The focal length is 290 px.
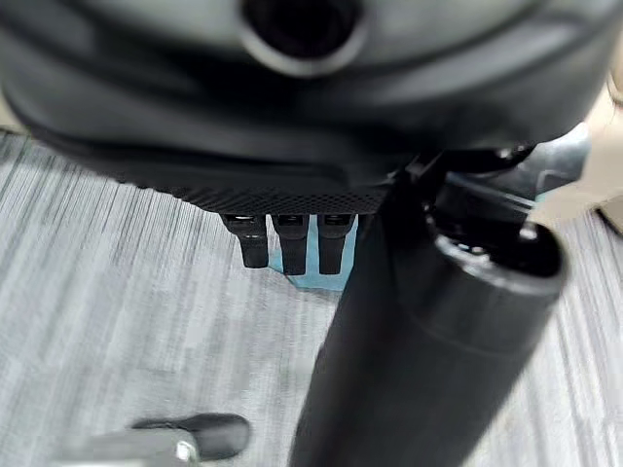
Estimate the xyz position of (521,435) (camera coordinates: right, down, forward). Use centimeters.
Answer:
(45.1, 44.1, 67.9)

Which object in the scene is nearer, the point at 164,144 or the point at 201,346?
the point at 164,144

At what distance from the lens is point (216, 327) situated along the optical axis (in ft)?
2.065

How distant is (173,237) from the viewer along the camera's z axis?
0.695 m

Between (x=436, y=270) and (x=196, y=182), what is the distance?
2.37 inches

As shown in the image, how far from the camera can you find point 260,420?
57.3cm

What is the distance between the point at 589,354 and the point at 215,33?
1.128 metres

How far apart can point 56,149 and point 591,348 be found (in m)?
1.153

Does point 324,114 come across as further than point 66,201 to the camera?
No

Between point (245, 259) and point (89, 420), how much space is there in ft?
1.990

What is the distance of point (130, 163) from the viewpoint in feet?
0.211

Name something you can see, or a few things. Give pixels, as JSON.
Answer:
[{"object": "blue cushion", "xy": [340, 278]}]

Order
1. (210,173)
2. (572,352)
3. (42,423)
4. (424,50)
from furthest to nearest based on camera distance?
(572,352), (42,423), (210,173), (424,50)

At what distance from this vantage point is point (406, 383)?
7.9 cm

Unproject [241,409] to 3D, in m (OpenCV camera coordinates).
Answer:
(-0.164, 0.321, 0.576)

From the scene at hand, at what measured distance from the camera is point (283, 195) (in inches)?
3.10

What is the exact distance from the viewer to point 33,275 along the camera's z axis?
2.022 feet

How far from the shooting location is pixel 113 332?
0.596 metres
